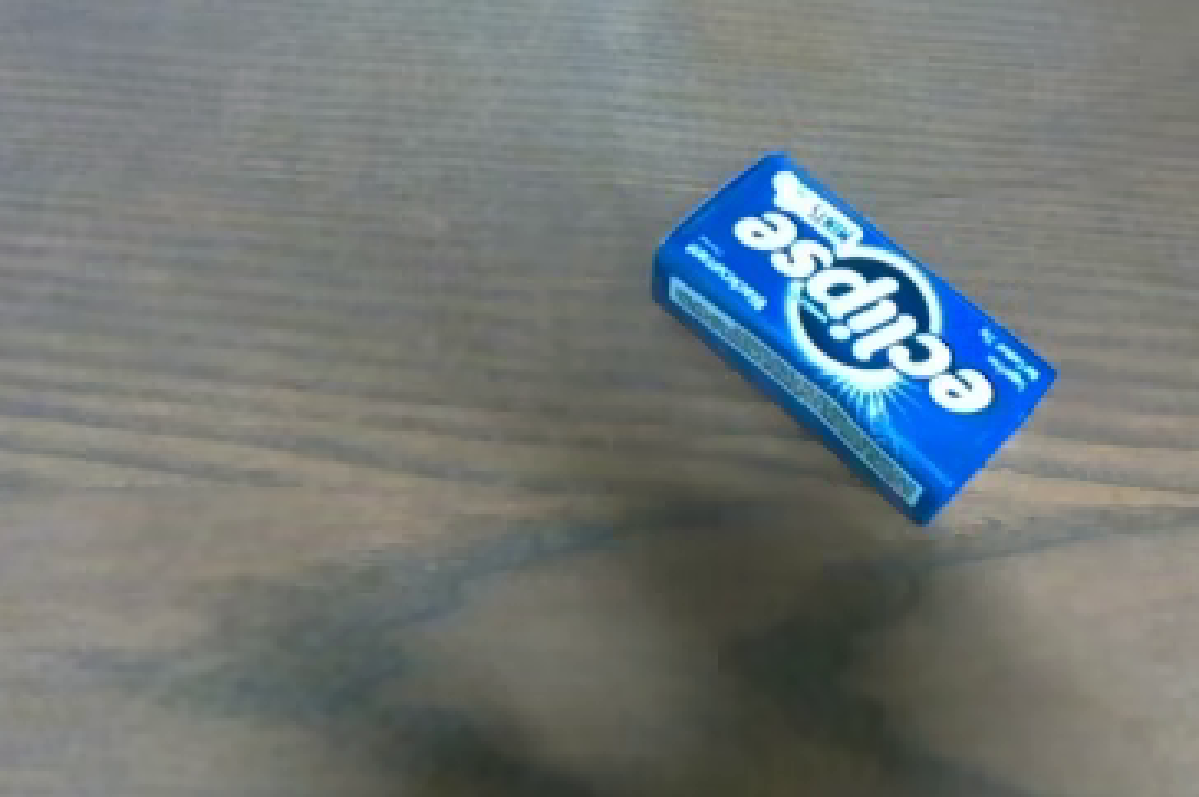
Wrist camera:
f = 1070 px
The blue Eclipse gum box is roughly 39 millimeters across.
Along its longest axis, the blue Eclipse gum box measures 77 millimeters.
